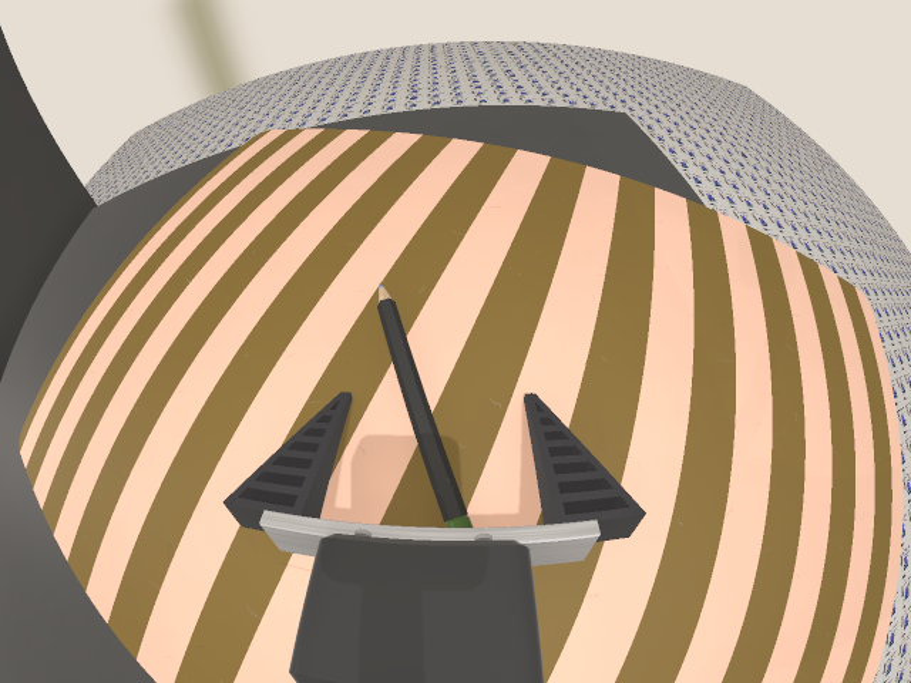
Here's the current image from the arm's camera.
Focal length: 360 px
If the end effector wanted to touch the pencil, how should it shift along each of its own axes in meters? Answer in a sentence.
0.006 meters to the left, 0.001 meters down and 0.013 meters back to get there.
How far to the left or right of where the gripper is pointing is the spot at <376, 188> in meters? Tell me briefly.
Approximately 0.053 meters to the left.
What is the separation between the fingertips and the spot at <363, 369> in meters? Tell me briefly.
About 0.041 meters straight-line.
